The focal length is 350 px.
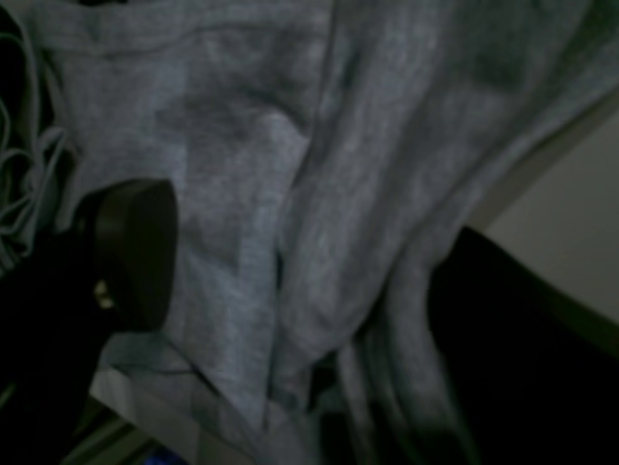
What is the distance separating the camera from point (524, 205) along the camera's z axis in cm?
8.9

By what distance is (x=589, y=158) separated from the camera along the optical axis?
0.296ft

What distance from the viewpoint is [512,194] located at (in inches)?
3.42

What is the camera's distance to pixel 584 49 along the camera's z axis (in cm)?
7.6

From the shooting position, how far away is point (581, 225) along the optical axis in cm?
9.7

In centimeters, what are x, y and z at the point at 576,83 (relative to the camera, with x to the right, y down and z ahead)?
(5.5, -3.1, 7.7)

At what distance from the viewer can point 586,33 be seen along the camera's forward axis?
0.249 feet

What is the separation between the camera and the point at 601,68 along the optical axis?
76 millimetres

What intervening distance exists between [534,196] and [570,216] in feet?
0.056

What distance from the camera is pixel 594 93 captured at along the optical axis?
77mm

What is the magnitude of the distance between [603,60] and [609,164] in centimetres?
2.8

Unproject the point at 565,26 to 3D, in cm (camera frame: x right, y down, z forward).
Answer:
(5.2, -4.2, 7.7)

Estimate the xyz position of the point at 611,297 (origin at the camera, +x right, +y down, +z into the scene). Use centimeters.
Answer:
(7.7, 1.7, 9.7)

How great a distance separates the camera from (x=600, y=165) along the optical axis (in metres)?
0.093
